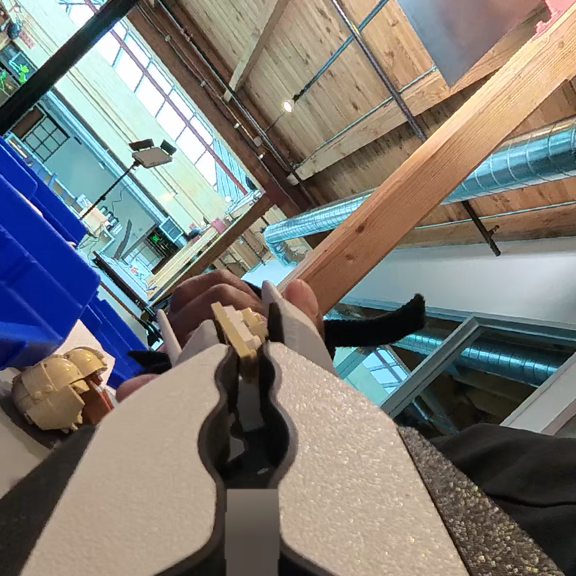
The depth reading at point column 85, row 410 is 1.0 feet.
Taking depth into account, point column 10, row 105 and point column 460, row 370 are 13.1 feet apart.
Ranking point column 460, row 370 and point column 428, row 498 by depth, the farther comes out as point column 460, row 370.
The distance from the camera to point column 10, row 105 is 4.4 feet.
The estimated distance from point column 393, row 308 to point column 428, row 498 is 14.9 feet.
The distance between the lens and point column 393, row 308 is 14.8 feet.
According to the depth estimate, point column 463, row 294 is 12.6 feet from the camera.
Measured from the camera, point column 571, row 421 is 7.4 feet away.
